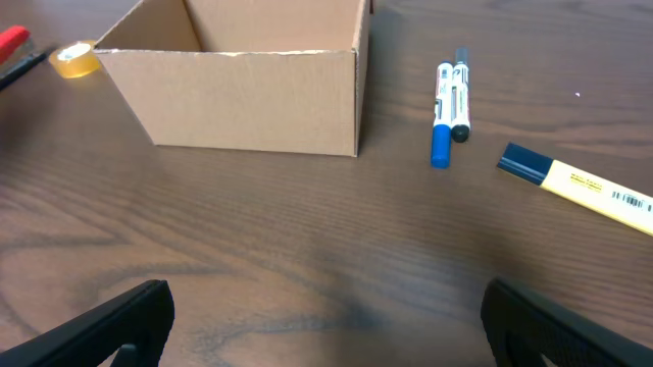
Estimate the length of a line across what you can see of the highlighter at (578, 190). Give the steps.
True span: about 2.3 cm
Opposite edges: (574, 201), (587, 172)
Apparent span = sqrt((587 - 574)^2 + (201 - 172)^2) = 32 px
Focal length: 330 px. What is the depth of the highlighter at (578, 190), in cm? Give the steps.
Distance from the camera = focal length * true span / apparent span = 330 * 2.3 / 32 = 23.7 cm
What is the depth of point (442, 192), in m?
0.255
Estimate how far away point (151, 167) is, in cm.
29.3
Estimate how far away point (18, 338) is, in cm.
20.7
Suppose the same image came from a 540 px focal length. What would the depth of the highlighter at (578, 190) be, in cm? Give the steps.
Distance from the camera = focal length * true span / apparent span = 540 * 2.3 / 32 = 38.8 cm
